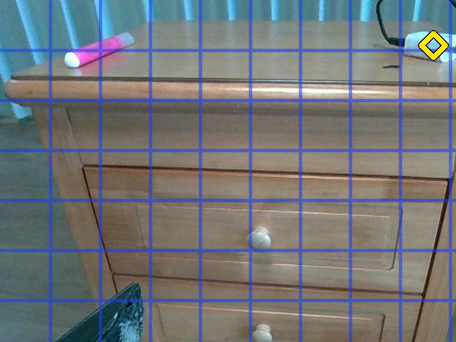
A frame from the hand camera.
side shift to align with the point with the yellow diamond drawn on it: Right 6.0 in
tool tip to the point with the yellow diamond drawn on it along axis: 14.2 in
